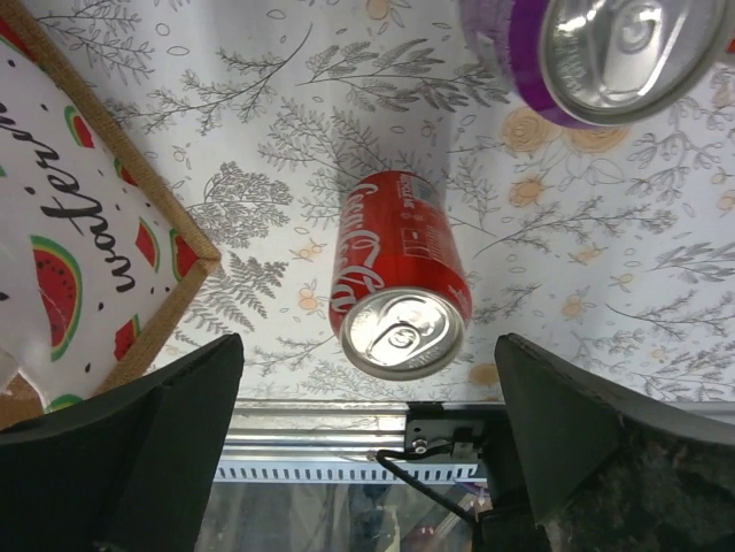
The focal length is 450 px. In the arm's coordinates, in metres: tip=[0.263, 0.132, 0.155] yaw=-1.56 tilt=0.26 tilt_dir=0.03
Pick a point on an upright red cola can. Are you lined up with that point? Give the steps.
Upright red cola can: pixel (396, 281)
Going straight down, the gripper lands at: (371, 252)
Offset right in the image ≈ 0.011 m
Offset up in the image ≈ -0.003 m
Image right, in the arm's axes = (cos(yaw), sin(yaw)) = (cos(-1.56), sin(-1.56)) = (0.011, -1.000)
Image up, in the arm's axes = (-sin(yaw), cos(yaw)) = (1.000, 0.011)
Move = offset right × image right + offset up × image up = 0.011 × (0.011, -1.000) + (-0.003) × (1.000, 0.011) = (-0.003, -0.011) m
New position = tip + move = (0.263, 0.132) + (-0.003, -0.011) = (0.260, 0.121) m
Distance to move = √((-0.003)² + (-0.011)²) = 0.011 m
Lined up (within 0.02 m)? 0.011 < 0.02, so yes
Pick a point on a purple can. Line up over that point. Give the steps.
Purple can: pixel (585, 56)
Going straight down, the gripper lands at: (371, 252)
Offset right in the image ≈ 0.063 m
Offset up in the image ≈ 0.079 m
Image right, in the arm's axes = (cos(yaw), sin(yaw)) = (cos(-1.56), sin(-1.56)) = (0.011, -1.000)
Image up, in the arm's axes = (-sin(yaw), cos(yaw)) = (1.000, 0.011)
Move = offset right × image right + offset up × image up = 0.063 × (0.011, -1.000) + 0.079 × (1.000, 0.011) = (0.080, -0.062) m
New position = tip + move = (0.263, 0.132) + (0.080, -0.062) = (0.343, 0.070) m
Distance to move = √(0.080² + (-0.062)²) = 0.101 m
Already lined up (within 0.02 m)? 0.101 ≥ 0.02, so no
